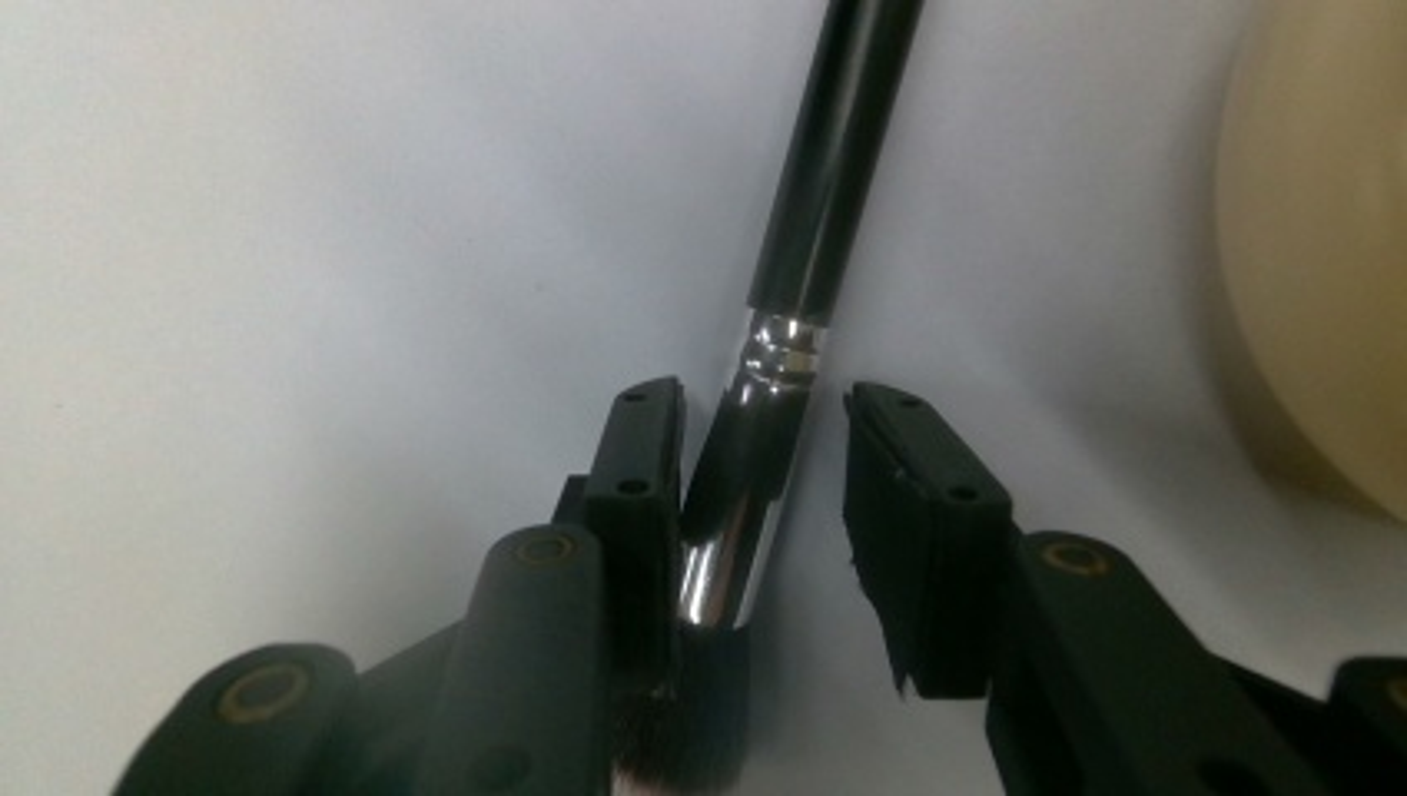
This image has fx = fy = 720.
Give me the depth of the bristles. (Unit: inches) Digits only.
3.6

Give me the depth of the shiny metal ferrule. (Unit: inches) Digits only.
3.5

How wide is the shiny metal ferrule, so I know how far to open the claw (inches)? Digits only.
0.4

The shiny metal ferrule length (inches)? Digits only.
1.5

